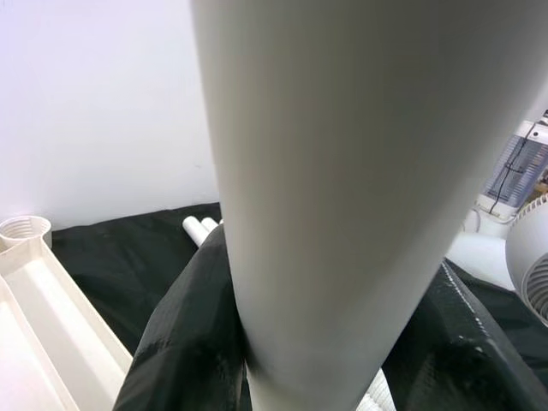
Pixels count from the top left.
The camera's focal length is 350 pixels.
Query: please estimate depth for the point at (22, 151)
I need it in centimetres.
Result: 45.7 centimetres
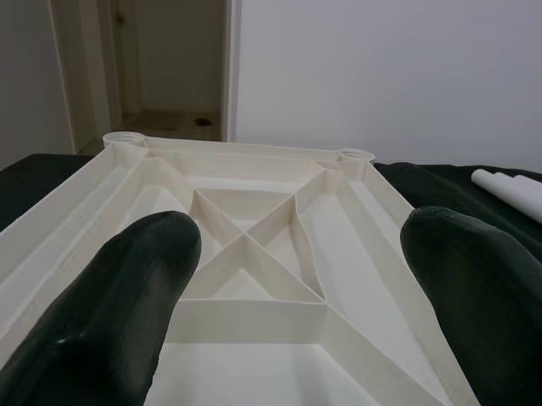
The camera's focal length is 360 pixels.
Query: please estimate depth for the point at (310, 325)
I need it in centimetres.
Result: 21.8 centimetres
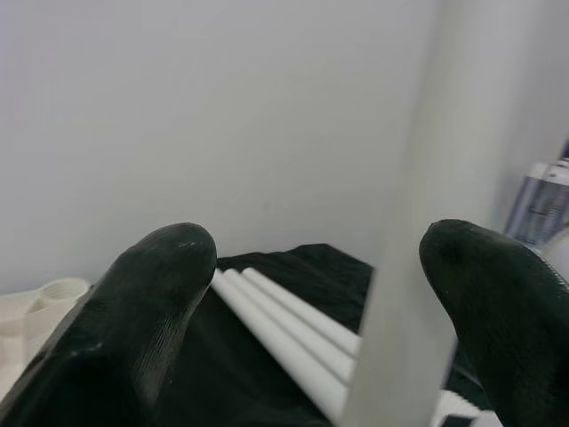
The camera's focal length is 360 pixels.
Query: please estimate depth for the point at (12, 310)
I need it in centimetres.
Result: 42.9 centimetres
